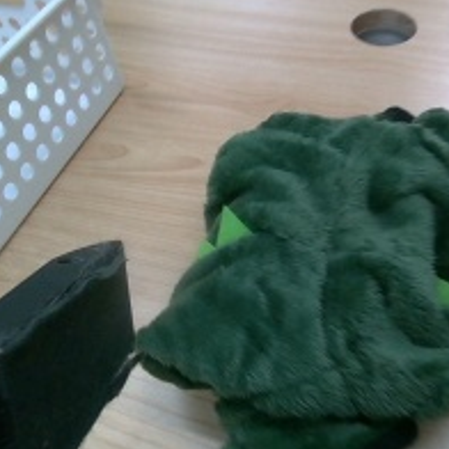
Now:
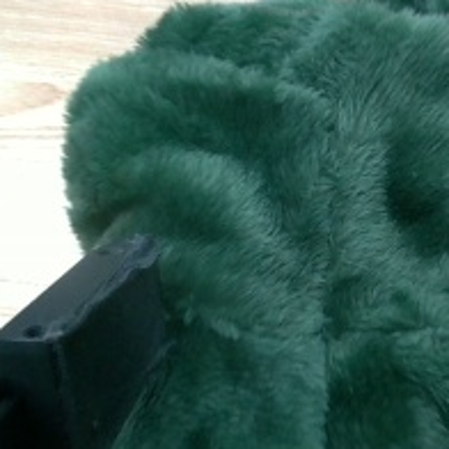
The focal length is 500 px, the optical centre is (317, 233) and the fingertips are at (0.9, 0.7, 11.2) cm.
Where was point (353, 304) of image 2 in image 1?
[343, 240]
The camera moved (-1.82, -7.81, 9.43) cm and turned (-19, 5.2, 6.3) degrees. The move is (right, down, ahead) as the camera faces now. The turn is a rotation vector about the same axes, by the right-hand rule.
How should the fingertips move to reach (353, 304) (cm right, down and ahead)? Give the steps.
Match in image 1: (343, 240)
Lens distortion: small
With the camera's turn undone = (343, 240) rotated by (19, -5.2, -6.3) degrees = (289, 68)
Shift in y = 68 - 304 = -236 px
Pixels from centre = 68 - 233 = -165 px
Depth = (focal length * move down - pixels from centre * move ahead) / shift = (500 * (-7.81) - (-165) * 9.43) / (-236) = (-3905 - (-1555.95)) / (-236) = -2349.05 / (-236) = 10.0 cm
Right of the camera = (x - centre x) * depth / focal length = (353 - 317) * 10.0 / 500 = 0.7 cm
Down from the camera = (y - centre y) * depth / focal length = (304 - 233) * 10.0 / 500 = 1.4 cm
Offset = (right, down, depth) - fingertips = (0.7, 1.4, 10.0) - (0.9, 0.7, 11.2) = (-0.2, 0.7, -1.2) cm
Between the fingers? yes
